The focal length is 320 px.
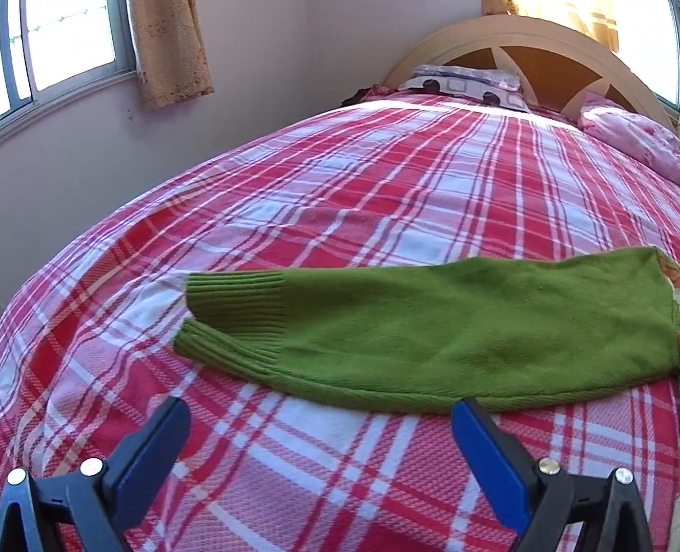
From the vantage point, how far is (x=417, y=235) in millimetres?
273

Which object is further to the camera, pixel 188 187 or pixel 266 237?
pixel 188 187

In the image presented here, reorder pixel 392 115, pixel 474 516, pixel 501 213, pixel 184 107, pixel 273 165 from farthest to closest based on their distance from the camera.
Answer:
pixel 184 107, pixel 392 115, pixel 273 165, pixel 501 213, pixel 474 516

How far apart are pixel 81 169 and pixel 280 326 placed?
119.6cm

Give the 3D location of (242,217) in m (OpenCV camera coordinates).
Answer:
(-0.102, -0.063, 0.318)

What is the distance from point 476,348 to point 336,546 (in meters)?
0.13

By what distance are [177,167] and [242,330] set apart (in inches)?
50.78

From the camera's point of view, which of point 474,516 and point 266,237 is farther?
point 266,237

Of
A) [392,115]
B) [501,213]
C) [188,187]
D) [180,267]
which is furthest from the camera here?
[392,115]

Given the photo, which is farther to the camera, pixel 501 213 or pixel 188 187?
pixel 188 187

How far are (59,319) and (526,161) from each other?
679mm

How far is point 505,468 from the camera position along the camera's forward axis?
0.216 feet

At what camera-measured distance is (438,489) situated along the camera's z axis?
11.1cm

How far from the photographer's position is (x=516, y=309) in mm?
191

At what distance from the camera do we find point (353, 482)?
117 millimetres

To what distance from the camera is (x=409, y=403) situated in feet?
0.47

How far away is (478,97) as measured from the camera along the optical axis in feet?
3.62

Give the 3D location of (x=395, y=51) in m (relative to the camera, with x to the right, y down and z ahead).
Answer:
(0.337, -1.296, 1.452)

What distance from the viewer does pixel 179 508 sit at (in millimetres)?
103

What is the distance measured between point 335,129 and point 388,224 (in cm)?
39.5

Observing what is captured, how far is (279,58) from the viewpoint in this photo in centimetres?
144.7

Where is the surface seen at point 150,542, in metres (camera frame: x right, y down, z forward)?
(-0.090, 0.125, 0.088)

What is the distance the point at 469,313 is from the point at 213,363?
0.16 m
